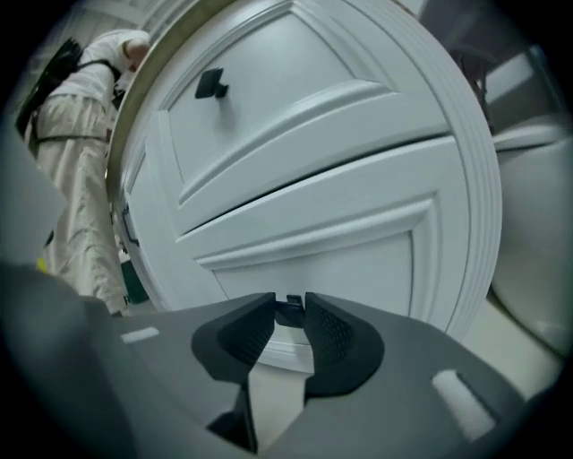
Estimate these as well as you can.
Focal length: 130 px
Say the depth of the surface at (x=263, y=201). In cm, please.
Answer:
roughly 8.3 cm
Tell me the distance from the camera to the surface at (x=352, y=182). In cm, please.
Answer:
roughly 6.2 cm
Distance, the surface at (x=241, y=260) to the surface at (x=233, y=265)? In cm, please.
Answer:
roughly 1.5 cm
how far away is the surface at (x=302, y=161) from the camera in this shot
In cm, please.
Answer:
roughly 6.9 cm
Roughly how far is the surface at (x=209, y=240) from the surface at (x=180, y=132) in the actual scene? In cm, please.
Answer:
roughly 11.9 cm
Tell me the distance from the camera to the surface at (x=209, y=240). In cm, please.
Answer:
roughly 11.4 cm
